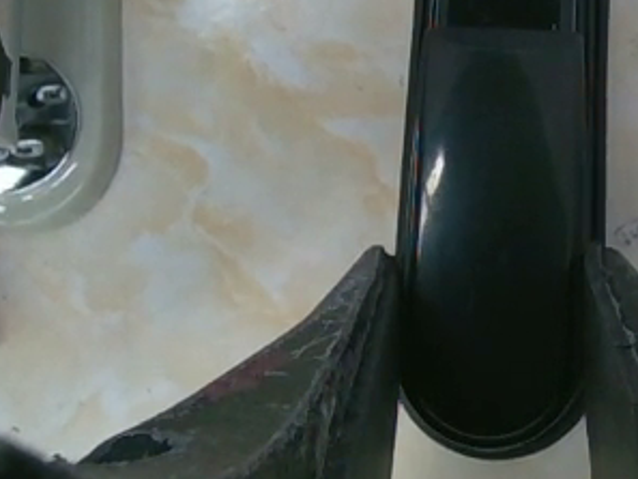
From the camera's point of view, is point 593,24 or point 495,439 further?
point 593,24

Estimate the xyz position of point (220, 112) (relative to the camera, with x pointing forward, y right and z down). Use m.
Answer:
(0.201, -0.019, -0.027)

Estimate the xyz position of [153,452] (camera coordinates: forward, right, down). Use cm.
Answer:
(7.7, -1.2, 1.6)

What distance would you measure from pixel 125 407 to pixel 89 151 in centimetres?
5.2

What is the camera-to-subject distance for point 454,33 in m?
0.144

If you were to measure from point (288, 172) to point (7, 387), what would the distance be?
0.071m

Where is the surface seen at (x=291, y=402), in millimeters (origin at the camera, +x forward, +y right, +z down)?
(89, -2, 15)

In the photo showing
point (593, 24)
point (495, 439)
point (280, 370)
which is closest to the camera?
point (280, 370)

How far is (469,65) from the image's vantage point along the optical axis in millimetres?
142

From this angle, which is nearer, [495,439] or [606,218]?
[495,439]

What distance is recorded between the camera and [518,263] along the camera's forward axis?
0.445 ft

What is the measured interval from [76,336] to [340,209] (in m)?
0.059

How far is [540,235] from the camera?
5.35 inches

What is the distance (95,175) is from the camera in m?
0.204

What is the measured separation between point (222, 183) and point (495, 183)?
0.076m

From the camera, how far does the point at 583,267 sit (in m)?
0.140

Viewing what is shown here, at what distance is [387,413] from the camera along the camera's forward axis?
12.9 centimetres

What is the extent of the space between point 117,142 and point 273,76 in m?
0.035

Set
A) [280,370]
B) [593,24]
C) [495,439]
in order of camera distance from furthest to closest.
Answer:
1. [593,24]
2. [495,439]
3. [280,370]

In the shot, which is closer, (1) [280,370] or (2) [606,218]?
(1) [280,370]

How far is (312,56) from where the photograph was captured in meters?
0.197

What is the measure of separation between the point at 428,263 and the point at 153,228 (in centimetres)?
8.1

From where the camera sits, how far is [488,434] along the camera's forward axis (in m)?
0.135
